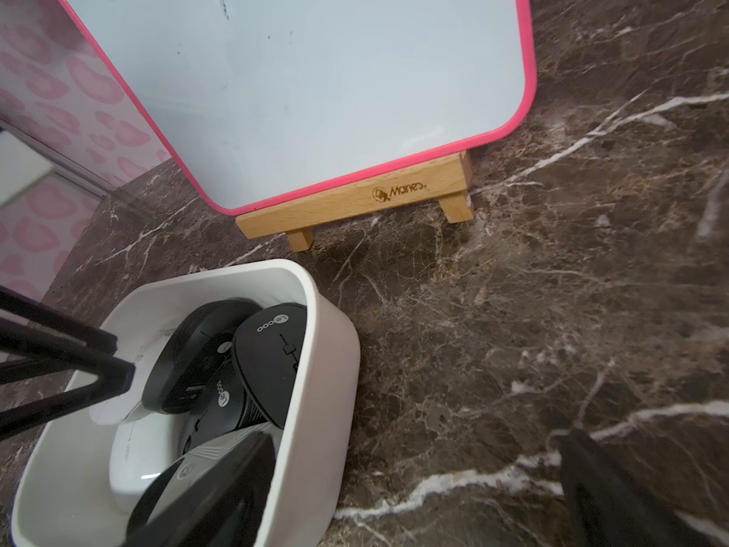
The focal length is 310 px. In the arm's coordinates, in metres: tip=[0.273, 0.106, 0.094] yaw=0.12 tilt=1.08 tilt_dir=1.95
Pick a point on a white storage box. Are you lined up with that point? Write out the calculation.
White storage box: pixel (66, 511)
Going straight down, the gripper lands at: (482, 462)
Error right in the picture ≈ -0.266 m
Error up in the picture ≈ -0.026 m
Picture right, in the arm's axes = (cos(yaw), sin(yaw)) = (cos(0.12), sin(0.12)) = (0.993, 0.120)
Picture up, in the arm's axes = (-sin(yaw), cos(yaw)) = (-0.120, 0.993)
Move = error right × picture right + error up × picture up = -0.266 × (0.993, 0.120) + (-0.026) × (-0.120, 0.993) = (-0.261, -0.058) m
Target = tip + move = (0.273, 0.106) + (-0.261, -0.058) = (0.012, 0.048) m
Distance to move = √((-0.261)² + (-0.058)²) = 0.267 m
Lined up (within 0.02 m)? 0.267 ≥ 0.02, so no
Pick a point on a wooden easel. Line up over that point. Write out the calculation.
Wooden easel: pixel (437, 177)
Going straight down, the gripper lands at: (482, 462)
Error right in the picture ≈ 0.004 m
Error up in the picture ≈ 0.134 m
Picture right, in the arm's axes = (cos(yaw), sin(yaw)) = (cos(0.12), sin(0.12)) = (0.993, 0.120)
Picture up, in the arm's axes = (-sin(yaw), cos(yaw)) = (-0.120, 0.993)
Move = error right × picture right + error up × picture up = 0.004 × (0.993, 0.120) + 0.134 × (-0.120, 0.993) = (-0.012, 0.134) m
Target = tip + move = (0.273, 0.106) + (-0.012, 0.134) = (0.261, 0.240) m
Distance to move = √((-0.012)² + 0.134²) = 0.135 m
Lined up already (within 0.02 m)? 0.135 ≥ 0.02, so no
